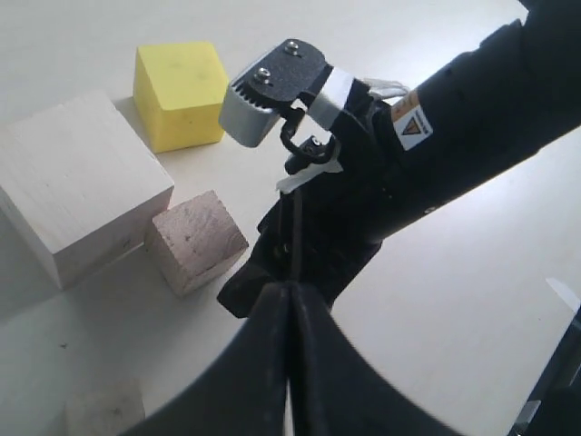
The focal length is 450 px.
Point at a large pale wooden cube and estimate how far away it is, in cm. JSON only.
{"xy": [83, 185], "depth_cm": 25.6}
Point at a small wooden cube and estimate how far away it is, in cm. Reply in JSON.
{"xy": [194, 241], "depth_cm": 29.5}
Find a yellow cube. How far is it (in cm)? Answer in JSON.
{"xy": [180, 84], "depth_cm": 33.6}
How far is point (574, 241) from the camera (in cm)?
50.7
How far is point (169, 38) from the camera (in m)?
0.430
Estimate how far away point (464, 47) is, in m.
0.601
